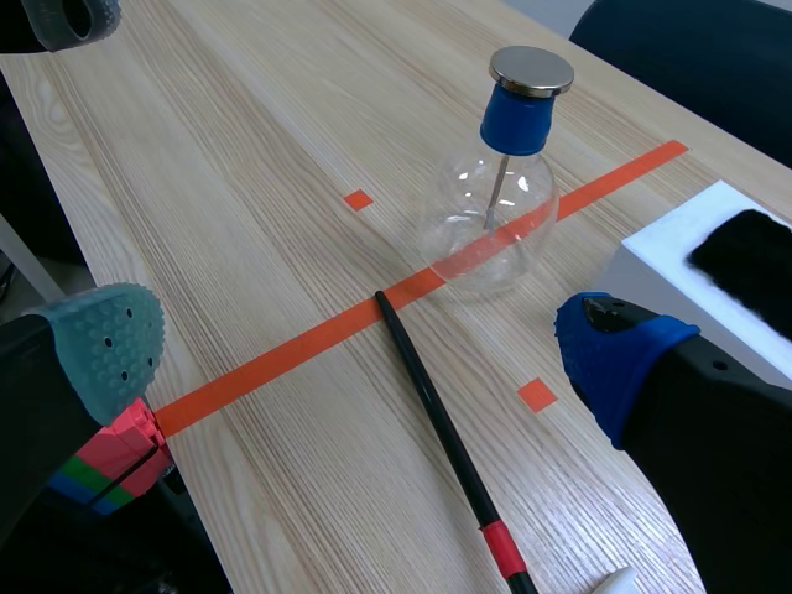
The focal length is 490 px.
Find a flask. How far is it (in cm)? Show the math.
Position in the image: (490, 204)
Edge pixels: (454, 285), (559, 57)
Apparent size = sqrt((559 - 454)**2 + (285 - 57)**2) = 251 px
Physical size ~ 16.1 cm
Depth = focal length * physical size / apparent size = 490 * 16.1 / 251 = 31.4 cm
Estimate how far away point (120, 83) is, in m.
0.496
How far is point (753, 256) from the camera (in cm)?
28.7
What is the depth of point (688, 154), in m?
0.485
